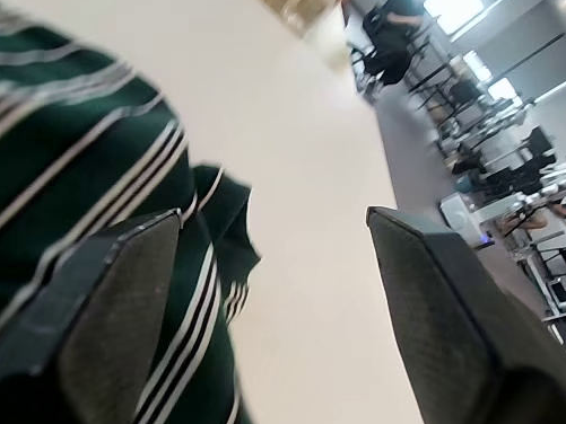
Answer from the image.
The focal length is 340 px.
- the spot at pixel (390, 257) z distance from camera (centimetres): 8.7
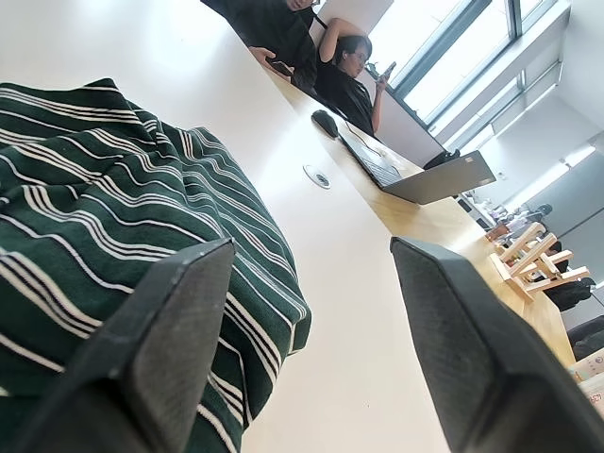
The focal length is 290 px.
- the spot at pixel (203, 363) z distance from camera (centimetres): 8.1
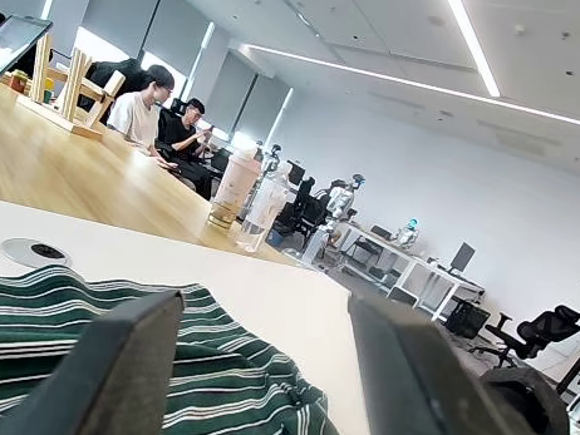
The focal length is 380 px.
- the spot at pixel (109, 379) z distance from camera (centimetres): 5.5
